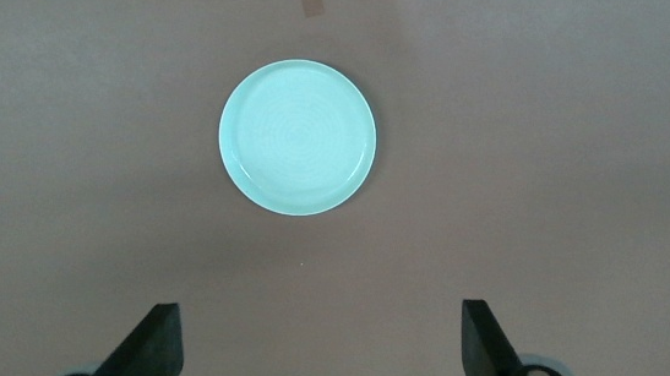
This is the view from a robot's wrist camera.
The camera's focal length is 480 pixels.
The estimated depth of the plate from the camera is 56.9 cm.
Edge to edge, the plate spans 18.5 cm.
